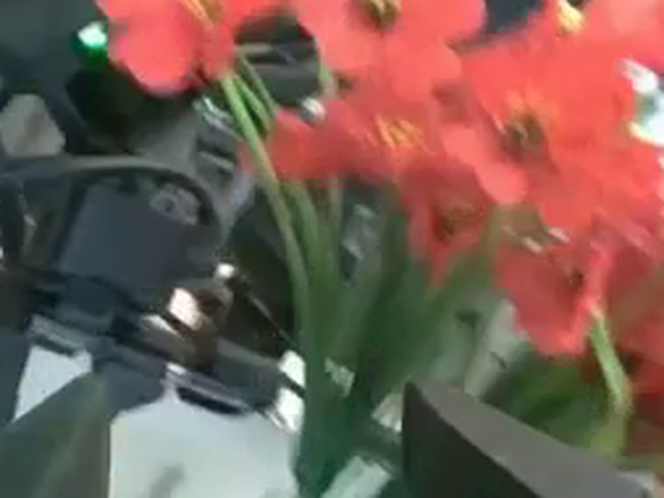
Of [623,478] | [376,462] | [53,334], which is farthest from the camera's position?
[53,334]

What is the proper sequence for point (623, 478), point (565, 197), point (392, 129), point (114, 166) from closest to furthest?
point (623, 478)
point (565, 197)
point (392, 129)
point (114, 166)

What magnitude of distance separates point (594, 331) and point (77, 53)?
0.206 metres

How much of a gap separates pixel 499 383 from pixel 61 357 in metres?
0.343

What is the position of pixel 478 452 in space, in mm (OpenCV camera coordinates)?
(14, 20, 86)

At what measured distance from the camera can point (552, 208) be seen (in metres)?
0.148

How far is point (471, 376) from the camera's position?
8.73 inches

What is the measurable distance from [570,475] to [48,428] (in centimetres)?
5.0

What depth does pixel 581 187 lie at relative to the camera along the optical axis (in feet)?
0.486

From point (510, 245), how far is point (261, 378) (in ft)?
0.605

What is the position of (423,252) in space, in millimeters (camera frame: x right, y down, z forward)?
(19, 1, 195)

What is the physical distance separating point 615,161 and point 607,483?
0.081 meters

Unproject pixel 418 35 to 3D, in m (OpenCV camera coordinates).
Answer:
(0.016, -0.041, 0.169)

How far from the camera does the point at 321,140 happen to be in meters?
0.178

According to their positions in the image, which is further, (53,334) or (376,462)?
(53,334)

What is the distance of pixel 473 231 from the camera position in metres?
0.184

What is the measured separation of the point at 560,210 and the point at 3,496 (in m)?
0.107

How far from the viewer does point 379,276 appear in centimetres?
20.8

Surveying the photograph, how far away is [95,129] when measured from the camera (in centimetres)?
32.1

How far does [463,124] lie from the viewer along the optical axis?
0.490 feet

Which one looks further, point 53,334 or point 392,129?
point 53,334

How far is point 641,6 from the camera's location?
6.17 inches
